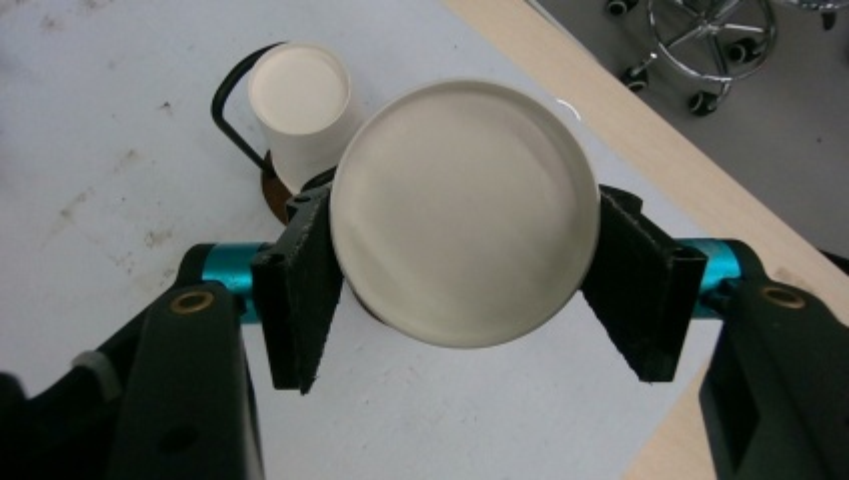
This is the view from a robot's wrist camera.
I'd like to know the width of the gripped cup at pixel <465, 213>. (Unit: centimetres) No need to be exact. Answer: Somewhere near 6 cm.
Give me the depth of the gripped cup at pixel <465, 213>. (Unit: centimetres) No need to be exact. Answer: 10 cm, roughly.
